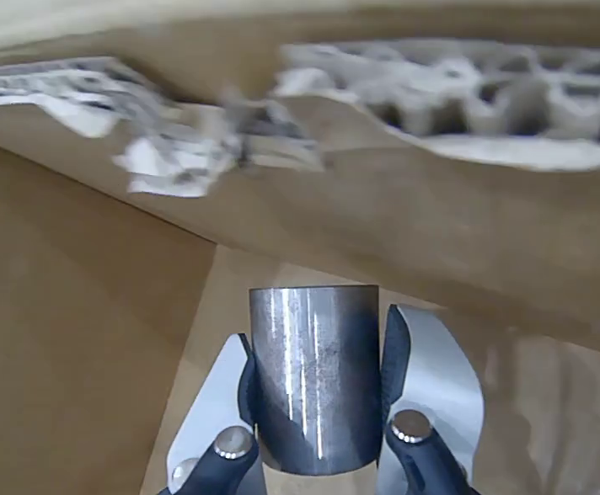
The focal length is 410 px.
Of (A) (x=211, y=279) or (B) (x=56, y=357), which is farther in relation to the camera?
(A) (x=211, y=279)

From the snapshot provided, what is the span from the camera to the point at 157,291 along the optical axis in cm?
23.0

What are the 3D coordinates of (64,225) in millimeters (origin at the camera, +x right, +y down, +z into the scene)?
(-100, -8, 184)

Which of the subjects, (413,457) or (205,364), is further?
(205,364)

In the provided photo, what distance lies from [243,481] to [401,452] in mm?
32

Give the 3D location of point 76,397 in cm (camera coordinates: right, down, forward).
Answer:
(-11.2, 7.6, 20.3)

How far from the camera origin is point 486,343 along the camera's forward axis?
0.164 meters

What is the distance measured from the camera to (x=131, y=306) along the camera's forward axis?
219 millimetres

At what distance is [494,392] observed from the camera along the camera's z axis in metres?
0.157

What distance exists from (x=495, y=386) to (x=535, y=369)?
18 millimetres

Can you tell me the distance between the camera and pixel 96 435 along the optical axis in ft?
0.708

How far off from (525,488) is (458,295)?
83mm

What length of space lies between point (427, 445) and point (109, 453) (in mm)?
216

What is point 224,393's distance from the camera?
0.097 metres

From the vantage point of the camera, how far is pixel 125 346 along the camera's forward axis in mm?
221

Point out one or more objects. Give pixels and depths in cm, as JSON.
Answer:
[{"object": "short dark metal cylinder", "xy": [313, 381], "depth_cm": 9.8}]

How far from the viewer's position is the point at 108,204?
199 mm

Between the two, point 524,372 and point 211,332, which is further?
point 211,332
